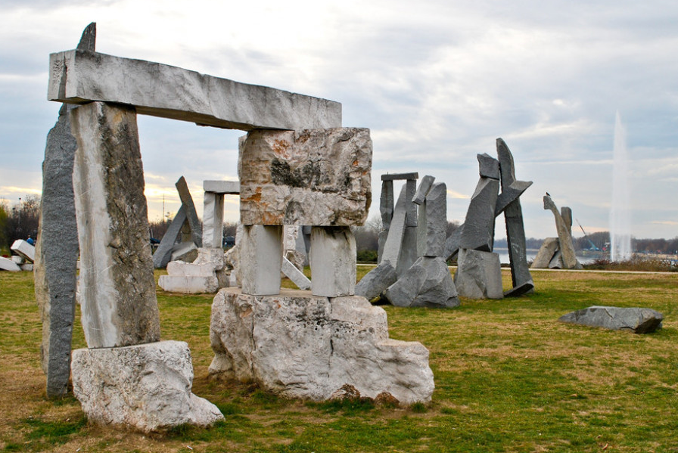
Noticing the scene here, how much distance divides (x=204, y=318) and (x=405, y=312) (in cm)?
345

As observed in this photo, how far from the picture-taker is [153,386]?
4.98 metres

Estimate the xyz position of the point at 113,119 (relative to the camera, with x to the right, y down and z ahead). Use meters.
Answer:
(-1.67, -0.80, 5.09)

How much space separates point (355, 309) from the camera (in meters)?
6.11

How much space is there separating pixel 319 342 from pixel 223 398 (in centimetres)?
103

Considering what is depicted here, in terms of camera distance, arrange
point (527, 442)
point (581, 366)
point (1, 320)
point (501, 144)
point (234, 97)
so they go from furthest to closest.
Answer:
point (501, 144) → point (1, 320) → point (581, 366) → point (234, 97) → point (527, 442)

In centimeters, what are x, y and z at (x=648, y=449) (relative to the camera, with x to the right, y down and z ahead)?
(221, 160, 485)

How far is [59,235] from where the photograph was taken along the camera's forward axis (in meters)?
6.14

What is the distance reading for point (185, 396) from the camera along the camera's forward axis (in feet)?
16.9

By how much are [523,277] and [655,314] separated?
5310 mm

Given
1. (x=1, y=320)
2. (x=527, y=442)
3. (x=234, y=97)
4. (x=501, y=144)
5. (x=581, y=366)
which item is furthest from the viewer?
(x=501, y=144)

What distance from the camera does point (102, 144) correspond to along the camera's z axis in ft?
16.5

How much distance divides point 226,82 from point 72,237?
78.0 inches

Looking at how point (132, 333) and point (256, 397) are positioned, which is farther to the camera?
point (256, 397)

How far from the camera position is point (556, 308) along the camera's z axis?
1238 cm

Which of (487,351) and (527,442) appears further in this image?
(487,351)

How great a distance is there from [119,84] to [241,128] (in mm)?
1460

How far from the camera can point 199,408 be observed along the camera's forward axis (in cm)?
530

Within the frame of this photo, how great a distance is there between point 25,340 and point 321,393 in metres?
5.02

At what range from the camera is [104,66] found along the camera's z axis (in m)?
5.01

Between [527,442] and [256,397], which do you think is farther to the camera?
[256,397]

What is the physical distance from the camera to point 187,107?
551cm

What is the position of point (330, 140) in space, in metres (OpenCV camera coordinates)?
(-0.08, -0.78, 6.21)
